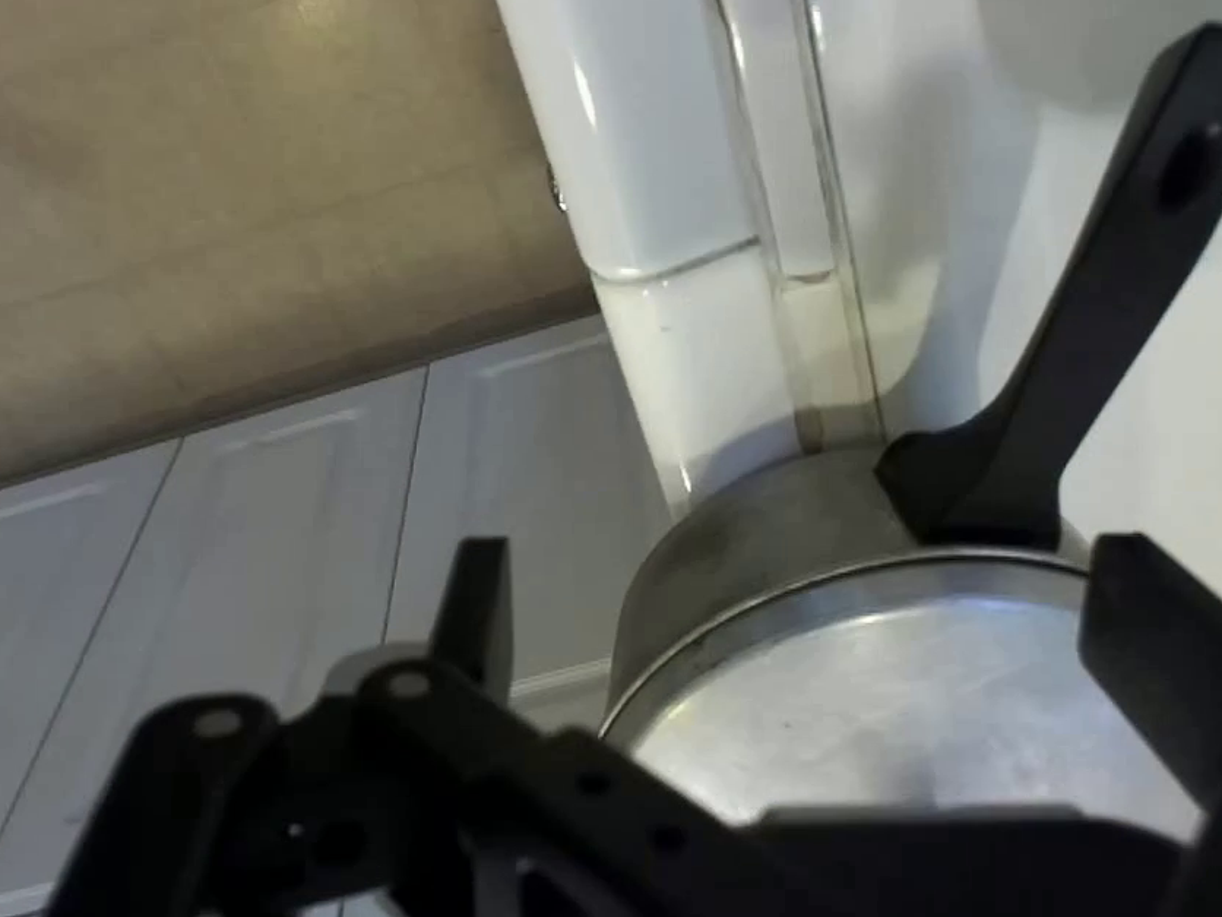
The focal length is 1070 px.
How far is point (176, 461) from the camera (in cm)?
122.6
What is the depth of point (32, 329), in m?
1.309
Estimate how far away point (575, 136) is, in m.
0.232
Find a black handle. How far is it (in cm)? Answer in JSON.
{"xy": [971, 474], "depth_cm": 22.8}
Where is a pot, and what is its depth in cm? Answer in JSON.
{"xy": [848, 672], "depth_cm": 23.0}
